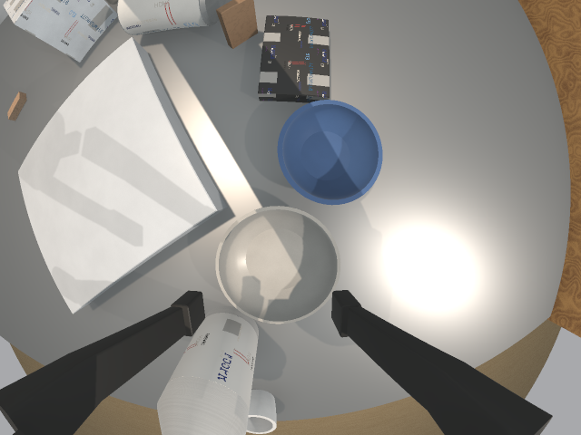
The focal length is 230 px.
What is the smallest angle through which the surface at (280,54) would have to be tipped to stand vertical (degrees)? 90
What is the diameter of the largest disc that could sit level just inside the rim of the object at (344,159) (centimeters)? 8
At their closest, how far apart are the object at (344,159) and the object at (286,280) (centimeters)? 1
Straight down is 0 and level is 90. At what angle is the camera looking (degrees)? 7
